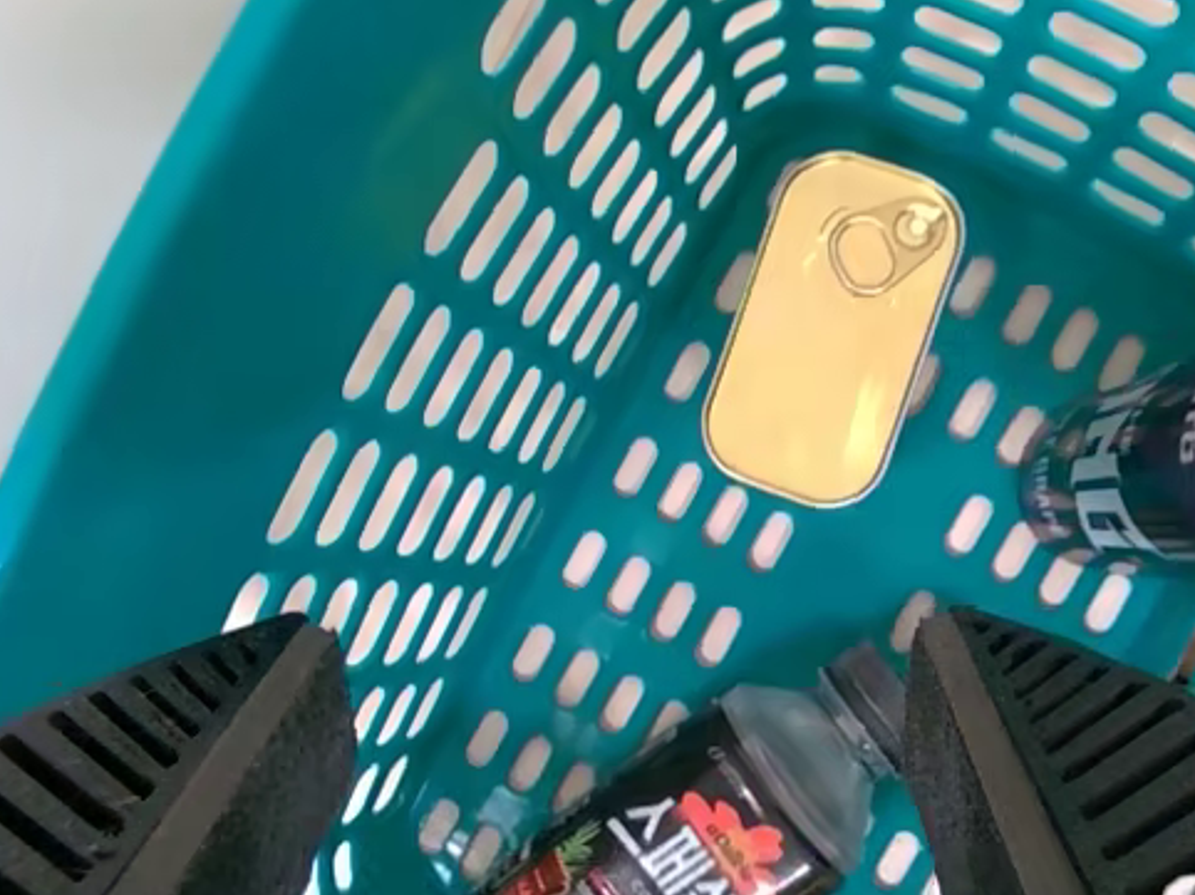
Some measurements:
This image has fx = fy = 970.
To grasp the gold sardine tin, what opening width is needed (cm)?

About 5.5cm across.

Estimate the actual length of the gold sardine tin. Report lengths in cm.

Roughly 10.0cm at its longest.

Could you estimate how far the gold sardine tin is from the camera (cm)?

28.1cm.

